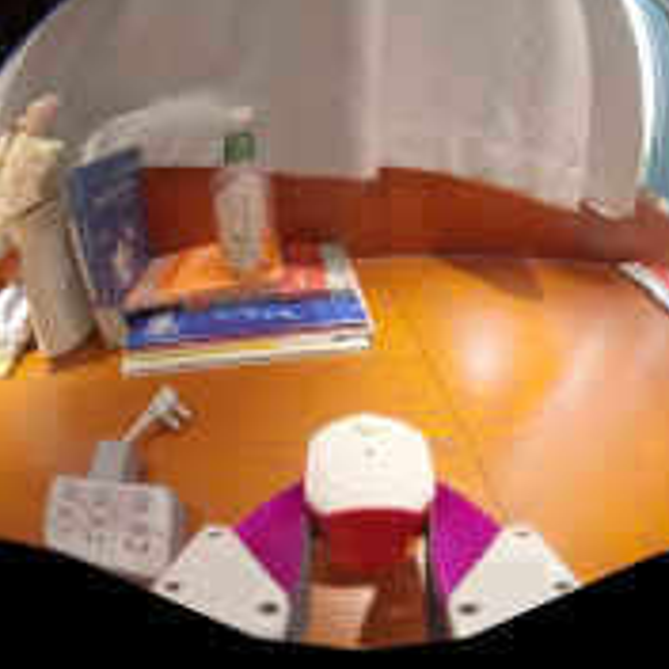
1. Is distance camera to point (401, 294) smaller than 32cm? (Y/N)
N
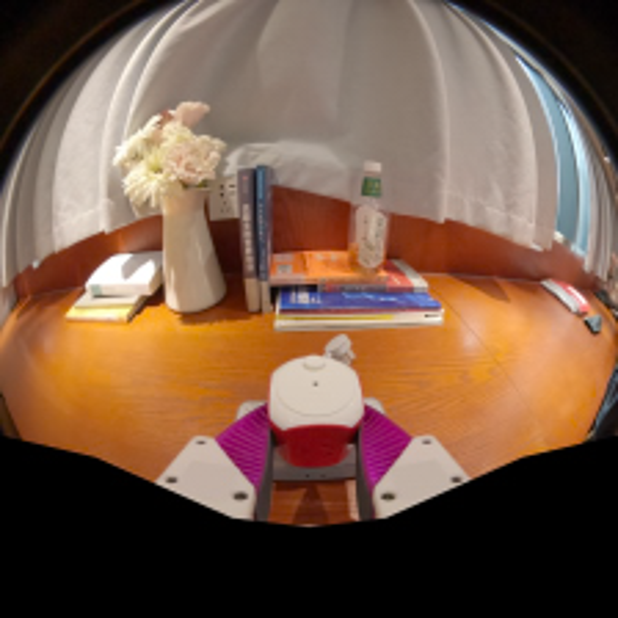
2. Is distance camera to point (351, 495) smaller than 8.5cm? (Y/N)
N
